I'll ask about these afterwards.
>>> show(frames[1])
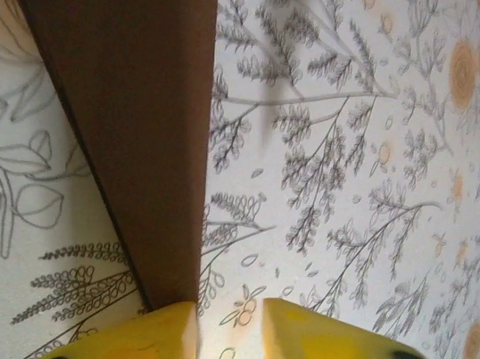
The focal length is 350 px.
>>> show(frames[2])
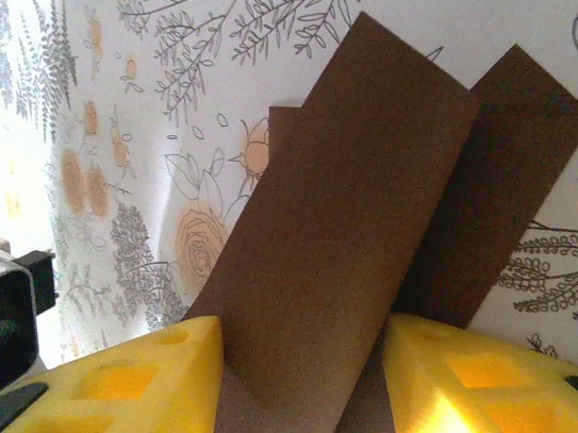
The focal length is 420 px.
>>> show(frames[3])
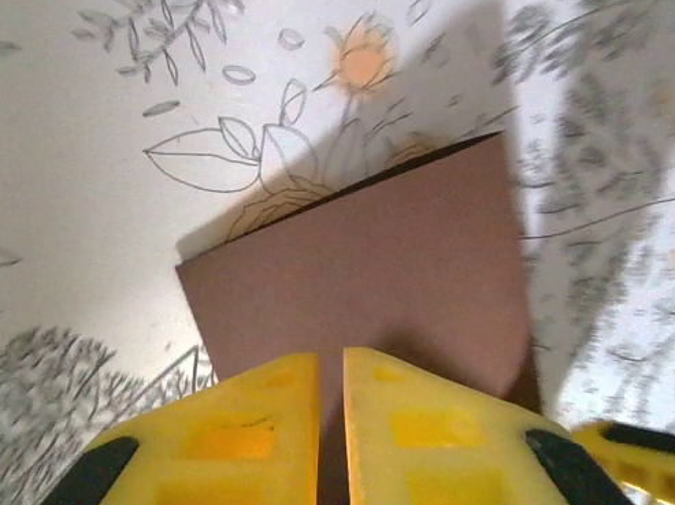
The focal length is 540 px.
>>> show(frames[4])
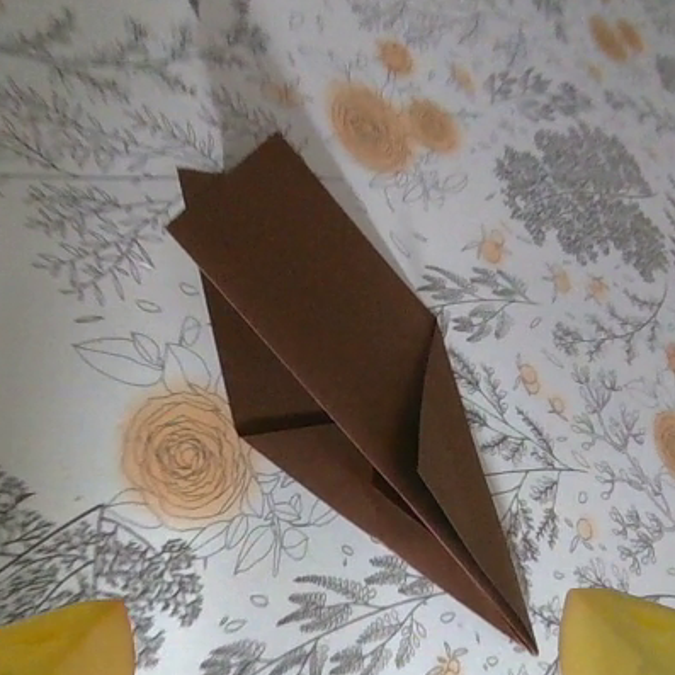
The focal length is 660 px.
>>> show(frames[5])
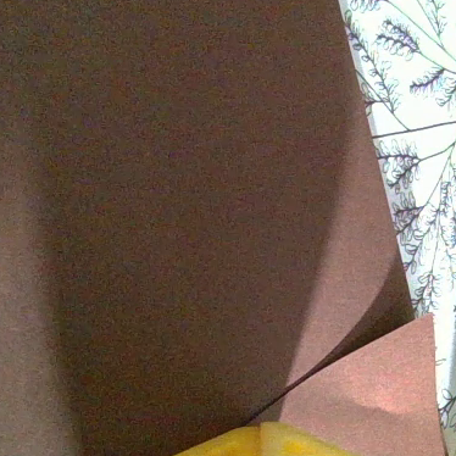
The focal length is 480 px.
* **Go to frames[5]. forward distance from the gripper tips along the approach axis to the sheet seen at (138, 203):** 0.008 m
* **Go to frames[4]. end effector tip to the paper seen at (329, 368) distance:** 0.114 m
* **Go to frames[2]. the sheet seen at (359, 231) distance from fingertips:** 0.030 m
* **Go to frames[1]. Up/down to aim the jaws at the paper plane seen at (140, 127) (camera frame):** Up
